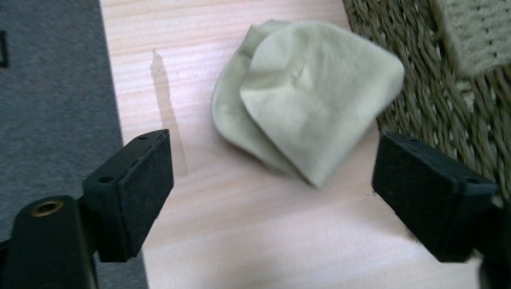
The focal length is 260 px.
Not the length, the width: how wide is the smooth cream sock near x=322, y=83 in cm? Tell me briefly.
Looks like 7.4 cm.
